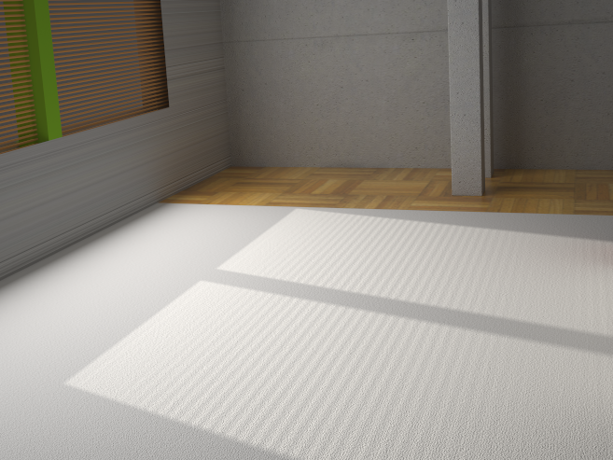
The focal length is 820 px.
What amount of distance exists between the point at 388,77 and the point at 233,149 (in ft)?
4.97

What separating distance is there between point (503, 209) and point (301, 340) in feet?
7.70

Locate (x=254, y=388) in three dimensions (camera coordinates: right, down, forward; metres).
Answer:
(-0.19, 0.56, 2.99)

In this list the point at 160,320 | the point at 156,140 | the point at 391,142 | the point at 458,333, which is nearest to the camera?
the point at 458,333

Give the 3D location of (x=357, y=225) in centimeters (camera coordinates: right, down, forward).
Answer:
(31, -3, 510)

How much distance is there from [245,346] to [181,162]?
3.19m

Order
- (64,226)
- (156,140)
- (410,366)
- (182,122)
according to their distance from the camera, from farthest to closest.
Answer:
(182,122), (156,140), (64,226), (410,366)

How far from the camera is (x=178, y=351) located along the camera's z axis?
3.34m

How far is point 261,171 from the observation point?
22.8 ft

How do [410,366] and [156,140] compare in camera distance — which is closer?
[410,366]

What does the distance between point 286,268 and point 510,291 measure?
3.72ft

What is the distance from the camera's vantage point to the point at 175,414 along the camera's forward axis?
9.27 ft

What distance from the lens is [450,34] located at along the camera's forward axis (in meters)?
5.45

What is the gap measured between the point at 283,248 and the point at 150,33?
7.28 feet

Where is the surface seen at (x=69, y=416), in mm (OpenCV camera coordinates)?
(-811, 637, 2838)

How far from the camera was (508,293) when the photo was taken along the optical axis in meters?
3.83

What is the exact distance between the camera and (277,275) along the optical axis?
13.8 ft

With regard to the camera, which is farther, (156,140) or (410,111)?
(410,111)

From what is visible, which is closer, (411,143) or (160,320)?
(160,320)

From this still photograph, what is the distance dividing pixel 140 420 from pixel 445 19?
14.8 ft

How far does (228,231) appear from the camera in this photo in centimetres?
509

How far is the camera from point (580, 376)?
9.83 ft

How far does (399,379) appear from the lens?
3.02m
